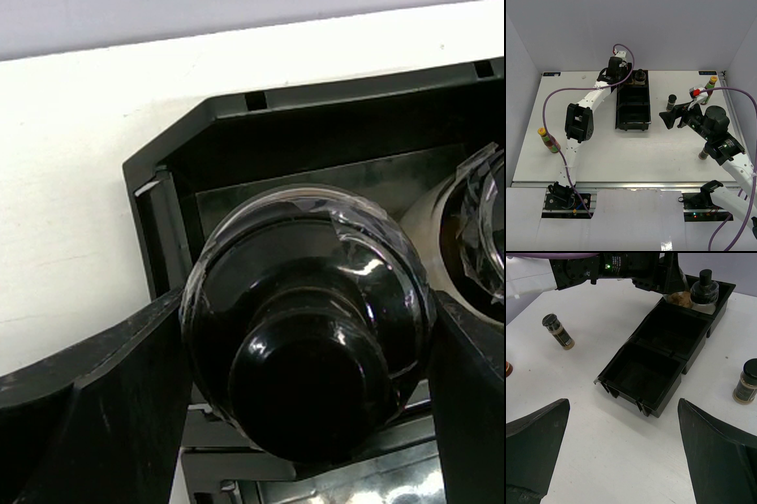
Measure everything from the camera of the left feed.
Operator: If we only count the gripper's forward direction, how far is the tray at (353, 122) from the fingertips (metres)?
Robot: Approx. 0.086 m.
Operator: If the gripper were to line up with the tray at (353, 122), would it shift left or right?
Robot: Right, no doubt.
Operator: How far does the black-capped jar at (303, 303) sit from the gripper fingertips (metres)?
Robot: Looks like 0.053 m.
